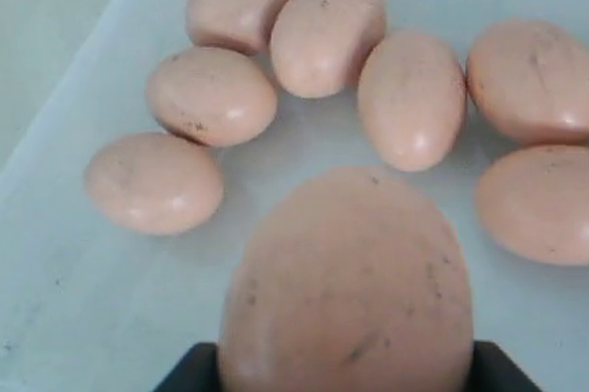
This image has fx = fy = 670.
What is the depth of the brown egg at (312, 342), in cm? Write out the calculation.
True span ≈ 4.0 cm
Endpoints: (220, 342), (471, 342)
Span in the image = 471 - 220 = 251 px
Distance from the camera = focal length × true span / span in the image = 670 × 4.0 / 251 = 10.7 cm
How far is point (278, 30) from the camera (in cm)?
26.9
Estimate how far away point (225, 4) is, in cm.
28.0
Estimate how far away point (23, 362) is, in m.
0.304
